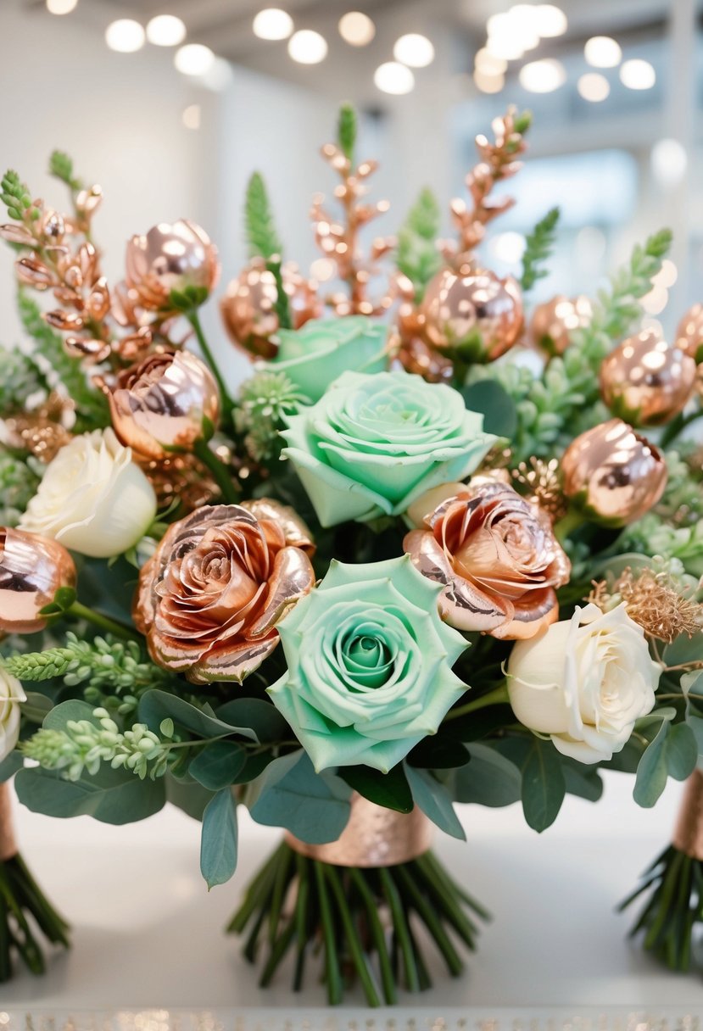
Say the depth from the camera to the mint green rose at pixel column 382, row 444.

48.9 centimetres

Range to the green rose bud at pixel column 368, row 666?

46.1 centimetres

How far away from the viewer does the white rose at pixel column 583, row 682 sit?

46.4 centimetres

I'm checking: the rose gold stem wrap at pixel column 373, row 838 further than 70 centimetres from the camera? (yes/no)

No

